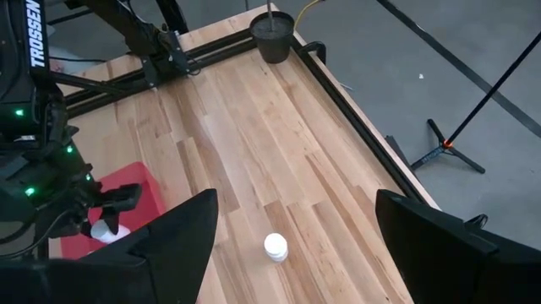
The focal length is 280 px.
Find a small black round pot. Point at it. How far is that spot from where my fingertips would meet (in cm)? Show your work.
Where the fingertips would meet: at (302, 198), depth ~ 10.9 cm
Small black round pot: at (273, 40), depth ~ 71.3 cm
Forward = object depth - fingertip depth = 71.3 - 10.9 = 60.4 cm
Right of the fingertips ~ -1.6 cm
Down from the fingertips ~ -30.8 cm
Total distance = sqrt(forward**2 + right**2 + down**2) = sqrt(60.4**2 + (-1.6)**2 + (-30.8)**2) = 67.8 cm
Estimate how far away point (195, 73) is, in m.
0.801
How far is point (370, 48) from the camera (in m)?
2.008
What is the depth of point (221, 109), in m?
0.726
